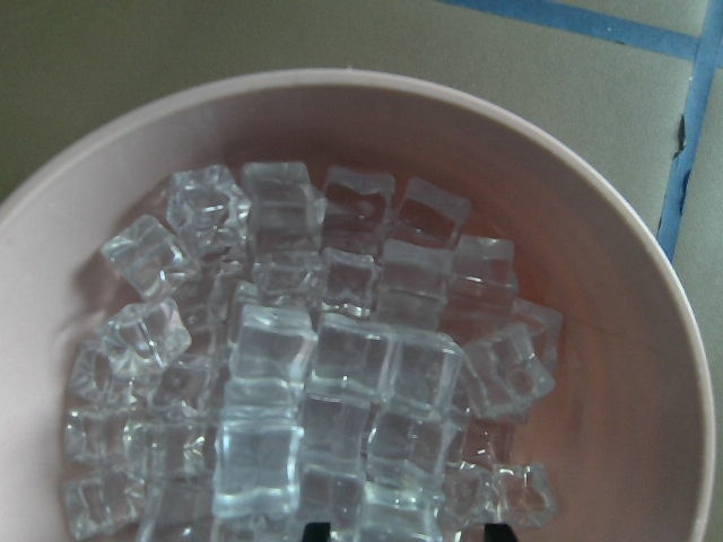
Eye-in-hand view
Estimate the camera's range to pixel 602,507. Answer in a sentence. The distance from the camera to pixel 602,507 is 16.9cm.
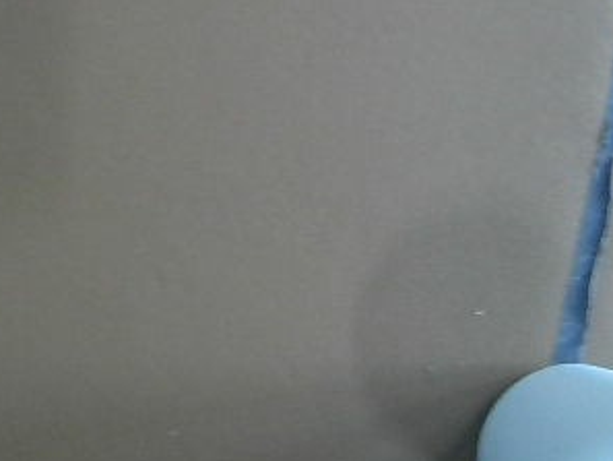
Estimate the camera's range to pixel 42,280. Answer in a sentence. The distance from the camera to pixel 42,280 is 28.5cm.
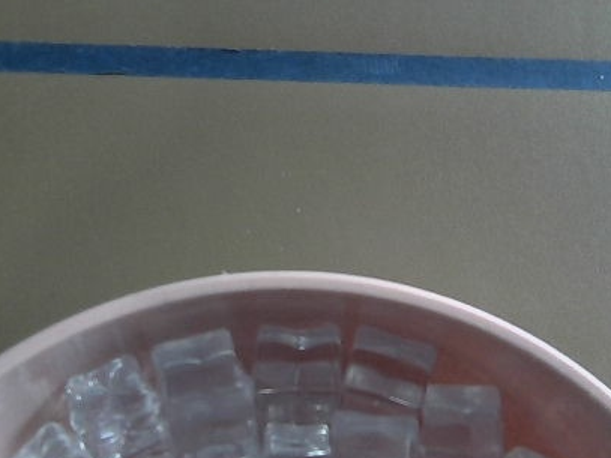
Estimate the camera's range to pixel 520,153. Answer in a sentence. The distance from the camera to pixel 520,153 is 23.1cm.
